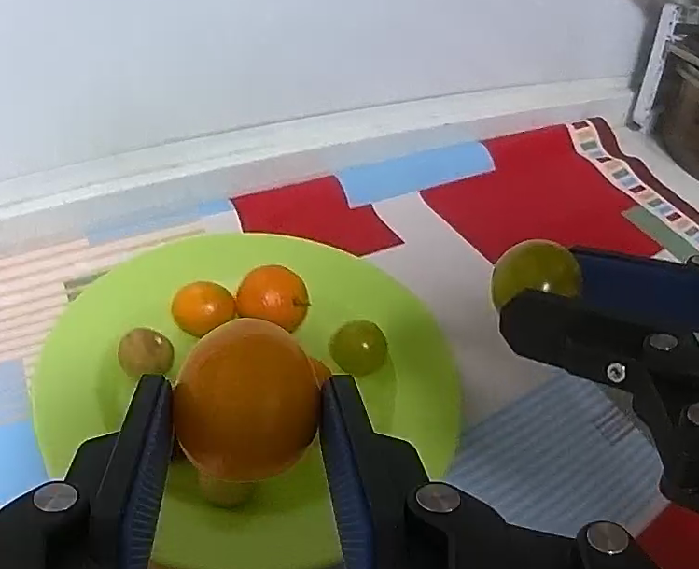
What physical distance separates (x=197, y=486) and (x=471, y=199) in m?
0.315

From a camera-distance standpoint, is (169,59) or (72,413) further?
(169,59)

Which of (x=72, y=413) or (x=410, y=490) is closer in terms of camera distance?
(x=410, y=490)

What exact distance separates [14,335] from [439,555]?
30.1 centimetres

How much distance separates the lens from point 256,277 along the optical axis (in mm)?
304

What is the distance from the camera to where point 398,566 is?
73mm

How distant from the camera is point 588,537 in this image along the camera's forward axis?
0.239 ft

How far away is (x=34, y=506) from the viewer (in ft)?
0.229

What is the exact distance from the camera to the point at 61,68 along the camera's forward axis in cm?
28.8

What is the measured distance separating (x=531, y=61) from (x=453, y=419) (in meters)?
0.382

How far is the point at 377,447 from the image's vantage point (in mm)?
97

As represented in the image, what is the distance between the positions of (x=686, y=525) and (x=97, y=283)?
363 mm

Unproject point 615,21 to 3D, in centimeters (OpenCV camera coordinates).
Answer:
(30.8, -27.8, 54.0)

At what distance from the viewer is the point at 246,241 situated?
1.165ft

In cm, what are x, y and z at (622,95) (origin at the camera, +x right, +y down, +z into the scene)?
(33.5, -21.4, 60.6)

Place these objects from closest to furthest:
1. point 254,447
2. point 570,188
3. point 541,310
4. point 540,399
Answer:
point 254,447 → point 541,310 → point 540,399 → point 570,188

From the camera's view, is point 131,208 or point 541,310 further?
point 131,208

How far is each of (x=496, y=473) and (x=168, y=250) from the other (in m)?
0.228

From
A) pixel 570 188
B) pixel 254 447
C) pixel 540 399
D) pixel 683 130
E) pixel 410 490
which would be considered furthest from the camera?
pixel 683 130

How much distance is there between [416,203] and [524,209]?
93 millimetres

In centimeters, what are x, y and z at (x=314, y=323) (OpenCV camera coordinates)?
(-2.0, 2.3, 32.9)

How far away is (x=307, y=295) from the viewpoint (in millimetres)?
311

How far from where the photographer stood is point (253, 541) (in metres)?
0.220
